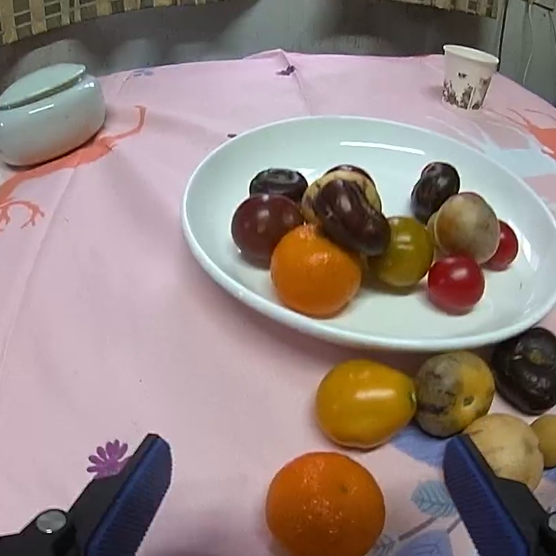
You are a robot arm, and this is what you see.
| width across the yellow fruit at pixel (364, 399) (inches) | 1.6 |
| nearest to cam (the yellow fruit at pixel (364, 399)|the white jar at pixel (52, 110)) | yellow fruit |
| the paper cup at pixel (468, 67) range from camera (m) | 0.402 |
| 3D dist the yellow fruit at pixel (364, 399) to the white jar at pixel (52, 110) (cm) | 39.9 |
